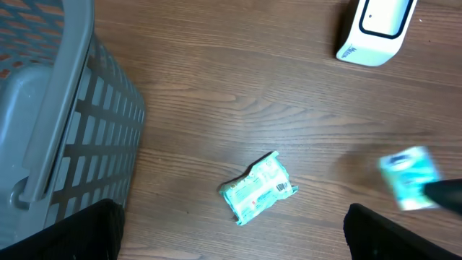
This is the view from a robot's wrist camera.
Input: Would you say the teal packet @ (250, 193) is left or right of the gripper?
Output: right
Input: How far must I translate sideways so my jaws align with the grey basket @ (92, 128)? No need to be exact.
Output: left: 12 centimetres
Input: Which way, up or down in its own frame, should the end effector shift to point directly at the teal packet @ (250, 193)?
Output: down
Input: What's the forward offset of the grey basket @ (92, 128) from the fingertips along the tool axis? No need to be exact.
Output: ~12 centimetres
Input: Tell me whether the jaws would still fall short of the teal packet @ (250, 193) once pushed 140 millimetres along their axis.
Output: yes
